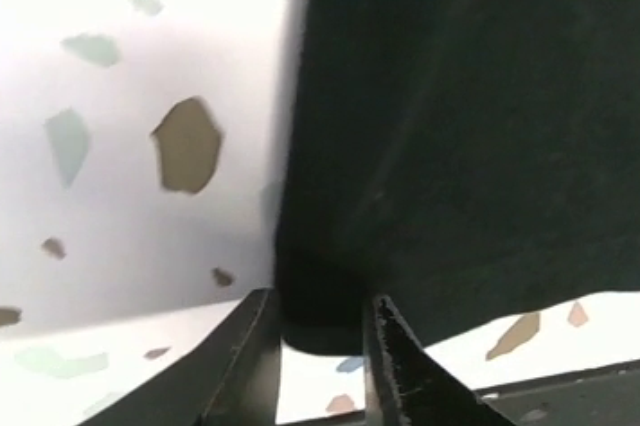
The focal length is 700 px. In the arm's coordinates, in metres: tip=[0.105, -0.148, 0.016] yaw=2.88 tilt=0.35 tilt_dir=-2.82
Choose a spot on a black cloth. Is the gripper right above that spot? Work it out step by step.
Black cloth: pixel (581, 20)
Going straight down, the gripper lands at: (311, 279)
Gap right in the image ~ 0.055 m
Gap up in the image ~ 0.053 m
Image right, in the arm's axes = (cos(yaw), sin(yaw)) = (cos(2.88), sin(2.88)) = (-0.966, 0.259)
Image up, in the arm's axes = (-sin(yaw), cos(yaw)) = (-0.259, -0.966)
Move = gap right * image right + gap up * image up = 0.055 * (-0.966, 0.259) + 0.053 * (-0.259, -0.966) = (-0.067, -0.037) m
New position = tip + move = (0.105, -0.148) + (-0.067, -0.037) = (0.038, -0.185) m
Length of the move = sqrt((-0.067)**2 + (-0.037)**2) = 0.077 m
Lined up (within 0.02 m)? 0.077 >= 0.02, so no
